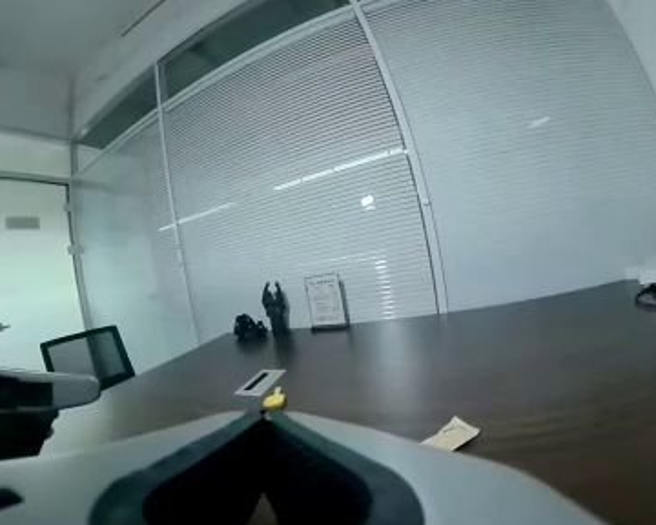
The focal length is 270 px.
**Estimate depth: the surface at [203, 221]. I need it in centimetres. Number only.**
143.4

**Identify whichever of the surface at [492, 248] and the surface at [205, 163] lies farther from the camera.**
surface at [205, 163]

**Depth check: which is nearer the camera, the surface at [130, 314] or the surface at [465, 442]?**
surface at [465, 442]

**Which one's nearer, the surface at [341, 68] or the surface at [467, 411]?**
surface at [467, 411]

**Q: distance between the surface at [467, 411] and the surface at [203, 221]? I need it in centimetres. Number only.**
145.8

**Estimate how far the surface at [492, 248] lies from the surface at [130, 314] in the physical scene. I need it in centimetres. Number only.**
219.7

